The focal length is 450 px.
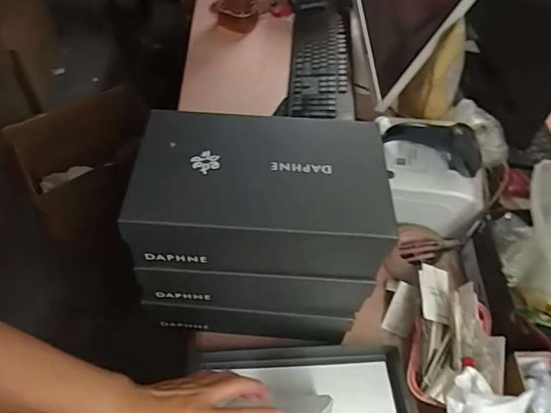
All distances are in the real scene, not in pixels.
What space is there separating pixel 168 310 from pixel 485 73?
0.789 metres

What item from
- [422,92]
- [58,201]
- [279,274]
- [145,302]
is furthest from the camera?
[58,201]

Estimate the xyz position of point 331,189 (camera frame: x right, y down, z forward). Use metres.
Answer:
(0.063, -0.020, 0.513)

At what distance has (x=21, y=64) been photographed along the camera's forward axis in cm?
175.3

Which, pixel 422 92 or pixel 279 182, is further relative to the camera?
pixel 422 92

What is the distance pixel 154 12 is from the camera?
1565mm

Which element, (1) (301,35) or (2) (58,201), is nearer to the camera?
(1) (301,35)

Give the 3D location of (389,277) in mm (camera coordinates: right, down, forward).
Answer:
(189, 119, 762)

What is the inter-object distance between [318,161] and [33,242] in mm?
1213

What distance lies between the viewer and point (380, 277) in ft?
2.502

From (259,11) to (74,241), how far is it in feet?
2.997

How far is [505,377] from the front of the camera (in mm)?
585

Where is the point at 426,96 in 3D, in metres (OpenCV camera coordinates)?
(0.284, -0.209, 0.856)

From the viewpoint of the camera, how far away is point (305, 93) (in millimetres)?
1007

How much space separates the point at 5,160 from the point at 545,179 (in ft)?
4.416

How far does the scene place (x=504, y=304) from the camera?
636mm

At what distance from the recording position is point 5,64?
1.716m

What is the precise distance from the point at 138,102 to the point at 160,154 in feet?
3.137

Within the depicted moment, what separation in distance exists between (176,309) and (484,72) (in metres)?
0.780

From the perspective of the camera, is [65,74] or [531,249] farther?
[65,74]

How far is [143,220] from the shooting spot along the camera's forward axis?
470 millimetres

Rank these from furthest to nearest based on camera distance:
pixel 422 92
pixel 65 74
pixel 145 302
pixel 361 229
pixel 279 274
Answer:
pixel 65 74
pixel 422 92
pixel 145 302
pixel 279 274
pixel 361 229

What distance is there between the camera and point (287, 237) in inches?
19.22
